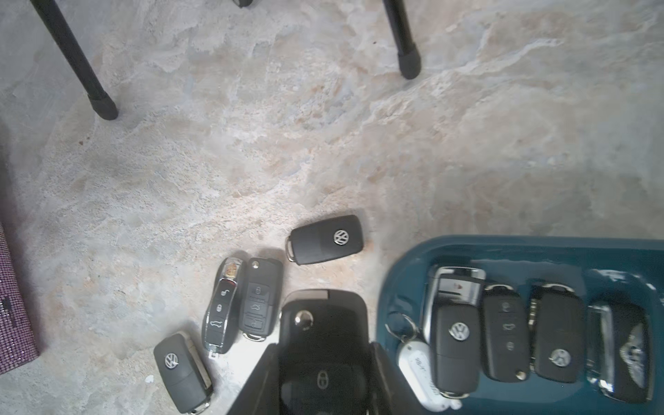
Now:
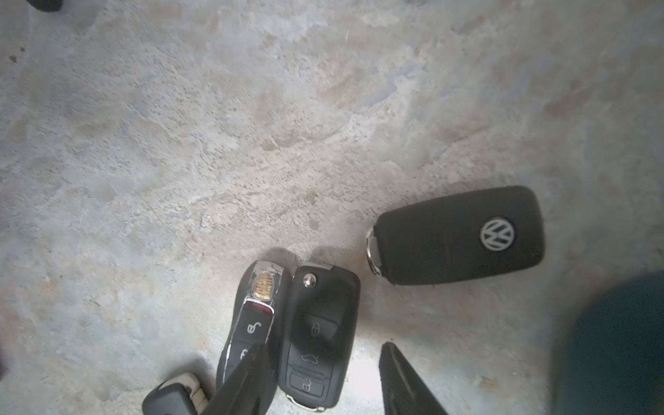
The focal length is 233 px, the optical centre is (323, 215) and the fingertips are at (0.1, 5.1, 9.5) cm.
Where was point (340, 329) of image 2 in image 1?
[272, 290]
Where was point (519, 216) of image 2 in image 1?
[350, 228]
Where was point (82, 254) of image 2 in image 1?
[116, 260]
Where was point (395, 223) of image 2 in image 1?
[298, 234]
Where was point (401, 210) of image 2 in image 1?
[300, 227]
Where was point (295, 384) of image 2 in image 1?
[247, 323]
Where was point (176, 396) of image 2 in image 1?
[177, 341]
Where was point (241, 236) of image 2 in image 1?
[219, 245]
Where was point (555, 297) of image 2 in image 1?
[380, 269]
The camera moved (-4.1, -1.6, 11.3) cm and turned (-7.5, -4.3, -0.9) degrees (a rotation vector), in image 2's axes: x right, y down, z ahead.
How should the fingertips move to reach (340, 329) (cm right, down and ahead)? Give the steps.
Match in image 1: (272, 290)
Lens distortion: small
With the camera's turn undone = (272, 290) rotated by (7.5, 4.3, 0.9) degrees = (291, 256)
Disparity in y = 256 - 329 = -73 px
Pixels from centre = 256 - 215 = 41 px
Depth = (focal length × move down - pixels from centre × move ahead) / disparity = (233 × (-1.6) - 41 × 11.3) / (-73) = (-372.8 - 463.3) / (-73) = -836.1 / (-73) = 11.5 cm
Right of the camera ≈ 0.8 cm
Down from the camera ≈ 5.2 cm
Offset = (right, down, depth) - fingertips = (0.8, 5.2, 11.5) - (0.1, 5.1, 9.5) = (0.7, 0.1, 2.0) cm
Between the fingers? no
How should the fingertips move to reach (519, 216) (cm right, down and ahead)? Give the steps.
Match in image 1: (350, 228)
Lens distortion: small
With the camera's turn undone = (350, 228) rotated by (7.5, 4.3, 0.9) degrees = (368, 198)
Disparity in x = 368 - 519 = -151 px
Pixels from centre = 368 - 323 = 45 px
Depth = (focal length × move right - pixels from centre × move ahead) / disparity = (233 × (-4.1) - 45 × 11.3) / (-151) = (-955.3 - 508.5) / (-151) = -1463.8 / (-151) = 9.7 cm
Right of the camera = (x - centre x) × depth / focal length = (519 - 323) × 9.7 / 233 = 8.2 cm
Down from the camera = (y - centre y) × depth / focal length = (216 - 215) × 9.7 / 233 = 0.0 cm
Offset = (right, down, depth) - fingertips = (8.2, 0.0, 9.7) - (0.1, 5.1, 9.5) = (8.1, -5.1, 0.2) cm
Between the fingers? no
